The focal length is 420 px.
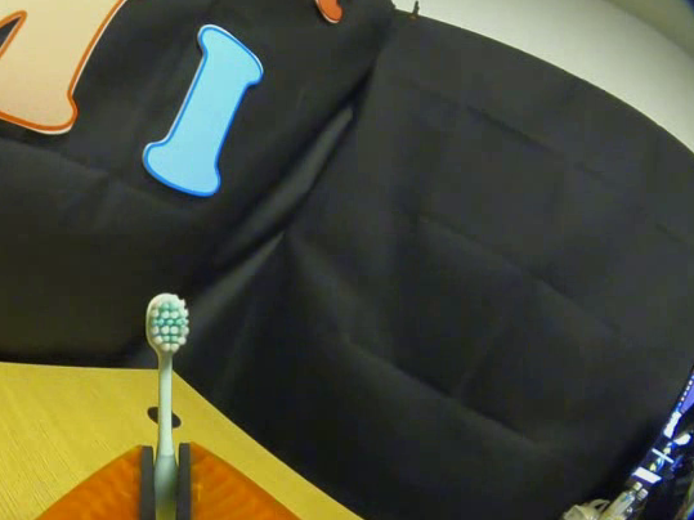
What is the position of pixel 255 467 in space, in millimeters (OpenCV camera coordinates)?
(-102, 328, 502)

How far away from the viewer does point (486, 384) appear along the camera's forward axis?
809 mm

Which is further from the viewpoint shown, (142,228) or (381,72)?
(381,72)

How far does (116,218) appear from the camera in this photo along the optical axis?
45.8cm

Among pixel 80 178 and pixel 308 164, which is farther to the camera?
pixel 308 164

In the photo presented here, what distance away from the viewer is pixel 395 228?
0.863 metres

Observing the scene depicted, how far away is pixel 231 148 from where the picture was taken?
1.961 ft

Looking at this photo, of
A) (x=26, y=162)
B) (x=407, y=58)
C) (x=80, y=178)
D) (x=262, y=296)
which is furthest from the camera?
(x=407, y=58)

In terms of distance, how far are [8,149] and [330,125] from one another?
653 millimetres

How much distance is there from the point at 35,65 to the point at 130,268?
13.47 inches

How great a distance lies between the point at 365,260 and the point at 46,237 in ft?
1.990

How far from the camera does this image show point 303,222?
0.865 m

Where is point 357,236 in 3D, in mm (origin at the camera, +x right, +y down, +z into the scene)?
(23, -55, 862)

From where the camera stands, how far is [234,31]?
0.524 m

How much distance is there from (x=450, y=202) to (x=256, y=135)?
1.443ft

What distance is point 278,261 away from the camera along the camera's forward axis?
0.827 m

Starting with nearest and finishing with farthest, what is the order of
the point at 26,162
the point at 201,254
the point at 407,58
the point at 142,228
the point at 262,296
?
the point at 26,162 → the point at 142,228 → the point at 201,254 → the point at 262,296 → the point at 407,58

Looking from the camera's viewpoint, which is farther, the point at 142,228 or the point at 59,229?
the point at 142,228

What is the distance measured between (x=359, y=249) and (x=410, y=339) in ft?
0.757

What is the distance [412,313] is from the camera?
0.841 metres

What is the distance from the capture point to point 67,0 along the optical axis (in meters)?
0.281

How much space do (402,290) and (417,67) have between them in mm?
610

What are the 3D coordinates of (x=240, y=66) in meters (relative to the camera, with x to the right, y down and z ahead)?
(-0.133, -0.335, 0.552)
